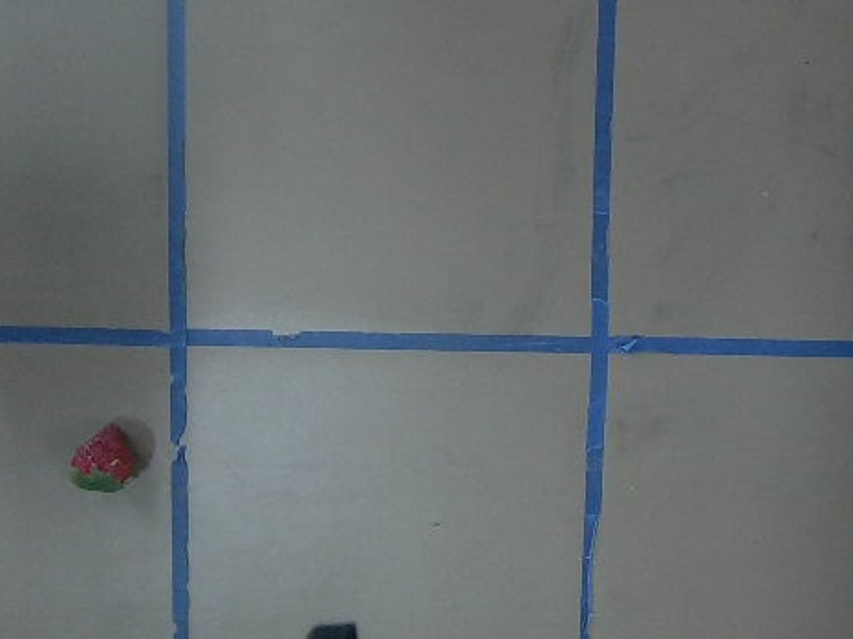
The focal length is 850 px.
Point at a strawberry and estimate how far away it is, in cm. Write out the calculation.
Location: (103, 460)
Opposite edges: (86, 442), (121, 486)
Apparent size = √((121 − 86)² + (486 − 442)²) = 56 px
Physical size ≈ 3.2 cm
Distance from the camera = focal length × physical size / apparent size = 850 × 3.2 / 56 = 48.6 cm
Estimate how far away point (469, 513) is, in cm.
50.3
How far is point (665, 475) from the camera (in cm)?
50.4
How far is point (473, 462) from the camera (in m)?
0.501
